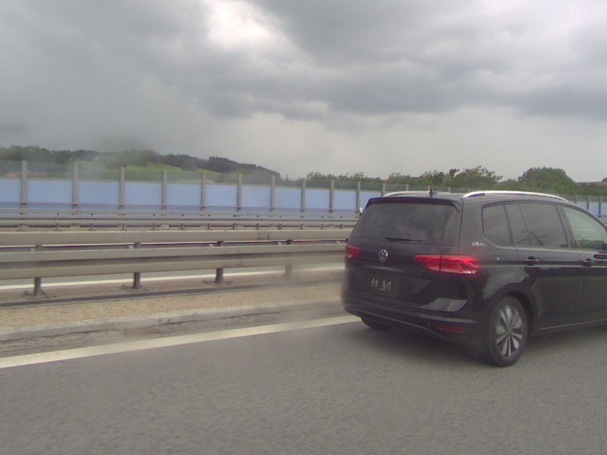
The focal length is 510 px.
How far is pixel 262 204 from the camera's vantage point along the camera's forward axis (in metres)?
26.1

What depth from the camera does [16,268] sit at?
5652 millimetres

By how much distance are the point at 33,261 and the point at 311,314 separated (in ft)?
12.7

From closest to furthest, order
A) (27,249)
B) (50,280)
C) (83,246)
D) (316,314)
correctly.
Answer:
(316,314) < (27,249) < (83,246) < (50,280)

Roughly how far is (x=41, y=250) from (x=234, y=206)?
62.9 ft

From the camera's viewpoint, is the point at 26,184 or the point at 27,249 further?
the point at 26,184

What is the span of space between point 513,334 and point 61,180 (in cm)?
1899

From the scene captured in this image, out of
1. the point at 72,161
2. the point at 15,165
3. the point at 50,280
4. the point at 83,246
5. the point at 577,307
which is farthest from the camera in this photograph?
the point at 72,161

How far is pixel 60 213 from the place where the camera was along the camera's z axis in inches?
726

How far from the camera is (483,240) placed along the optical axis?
517 cm

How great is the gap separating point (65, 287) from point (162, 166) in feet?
54.0

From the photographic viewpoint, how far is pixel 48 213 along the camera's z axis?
18.2 meters

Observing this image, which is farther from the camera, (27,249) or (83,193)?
(83,193)

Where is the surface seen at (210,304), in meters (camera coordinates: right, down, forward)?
(-0.62, 0.49, 3.32)

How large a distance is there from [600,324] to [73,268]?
6.76m

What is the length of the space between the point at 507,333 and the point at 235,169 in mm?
20609

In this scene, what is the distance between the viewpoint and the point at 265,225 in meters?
23.9

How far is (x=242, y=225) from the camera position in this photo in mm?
23730

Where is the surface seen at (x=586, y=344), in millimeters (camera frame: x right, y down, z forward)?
(3071, 1226, 6127)

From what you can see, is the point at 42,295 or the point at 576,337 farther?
the point at 576,337

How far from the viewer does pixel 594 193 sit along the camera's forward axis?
155 ft

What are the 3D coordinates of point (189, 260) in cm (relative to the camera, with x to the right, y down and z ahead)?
(-76, 21, 331)

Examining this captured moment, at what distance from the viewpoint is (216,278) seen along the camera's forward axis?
3219 mm
